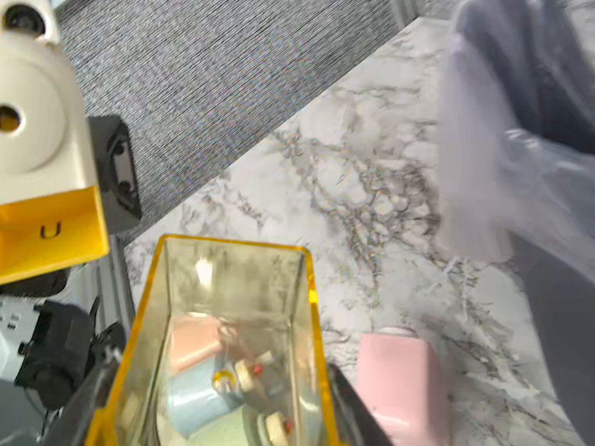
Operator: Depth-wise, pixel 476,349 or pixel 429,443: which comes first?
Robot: pixel 429,443
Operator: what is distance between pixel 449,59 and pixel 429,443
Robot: 24.6 centimetres
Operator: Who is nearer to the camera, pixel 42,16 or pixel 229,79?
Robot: pixel 42,16
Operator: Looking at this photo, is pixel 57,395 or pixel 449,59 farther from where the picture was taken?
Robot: pixel 57,395
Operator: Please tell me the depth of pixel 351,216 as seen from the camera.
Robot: 55.2 centimetres
